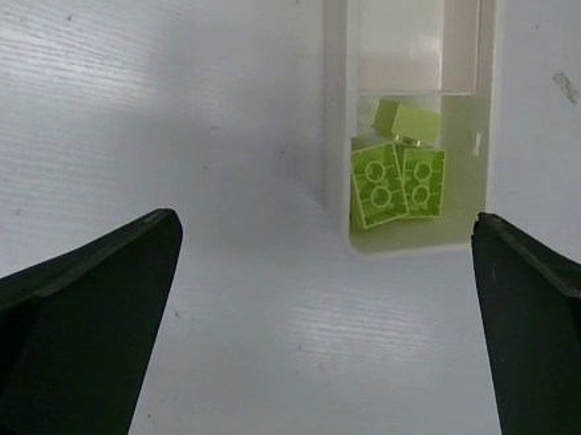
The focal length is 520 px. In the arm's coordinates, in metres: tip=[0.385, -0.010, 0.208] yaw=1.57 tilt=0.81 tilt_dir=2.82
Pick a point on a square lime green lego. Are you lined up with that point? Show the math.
Square lime green lego: pixel (422, 167)
Spot straight below the gripper: (232, 154)
Gap right in the image ≈ 0.116 m
Gap up in the image ≈ -0.007 m
Image right, in the arm's axes = (cos(yaw), sin(yaw)) = (cos(1.57), sin(1.57)) = (0.001, 1.000)
Image up, in the arm's axes = (-sin(yaw), cos(yaw)) = (-1.000, 0.001)
Move = gap right * image right + gap up * image up = 0.116 * (0.001, 1.000) + (-0.007) * (-1.000, 0.001) = (0.007, 0.116) m
Goal = tip + move = (0.385, -0.010) + (0.007, 0.116) = (0.392, 0.106) m
Length of the move = sqrt(0.007^2 + 0.116^2) = 0.116 m
Lined up (within 0.02 m)? 0.116 >= 0.02, so no
